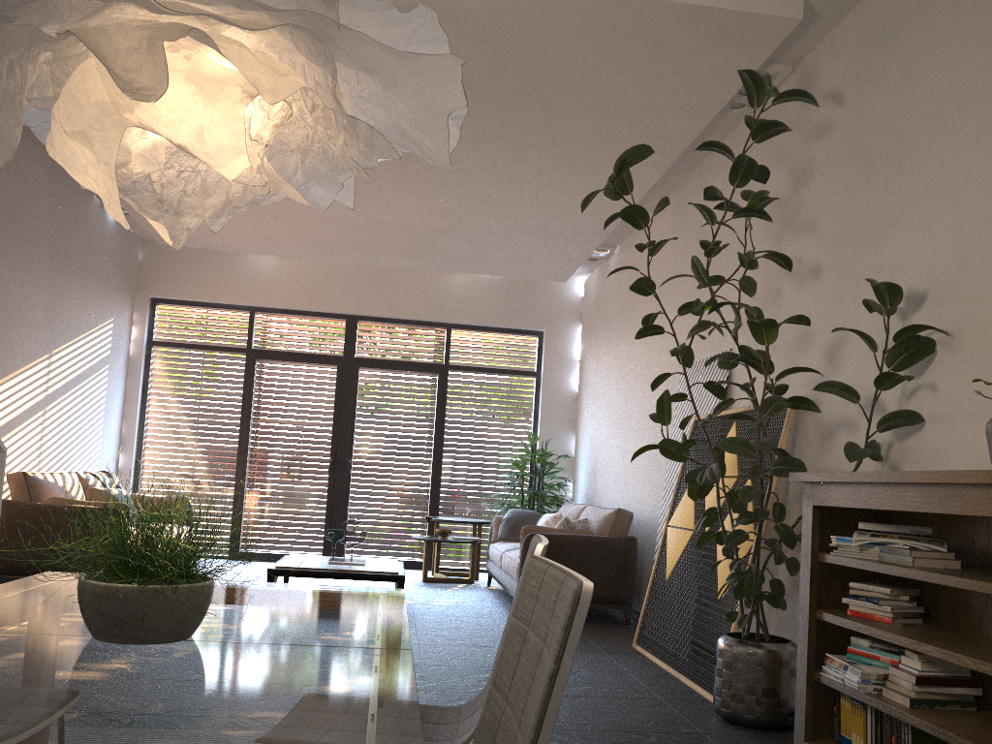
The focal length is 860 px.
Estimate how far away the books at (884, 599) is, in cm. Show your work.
Endpoints: (842, 597), (918, 603)
Physical size: about 29.8 cm
Size in the image = sqrt((918 - 842)^2 + (603 - 597)^2) = 76 px
Distance = focal length * physical size / size in the image = 860 * 29.8 / 76 = 337.2 cm
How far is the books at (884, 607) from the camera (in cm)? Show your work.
Endpoints: (842, 603), (924, 609)
Physical size: about 32.4 cm
Size in the image = sqrt((924 - 842)^2 + (609 - 603)^2) = 82 px
Distance = focal length * physical size / size in the image = 860 * 32.4 / 82 = 339.8 cm
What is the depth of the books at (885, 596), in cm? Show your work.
Endpoints: (848, 592), (917, 599)
Physical size: about 27.5 cm
Size in the image = sqrt((917 - 848)^2 + (599 - 592)^2) = 69 px
Distance = focal length * physical size / size in the image = 860 * 27.5 / 69 = 342.8 cm
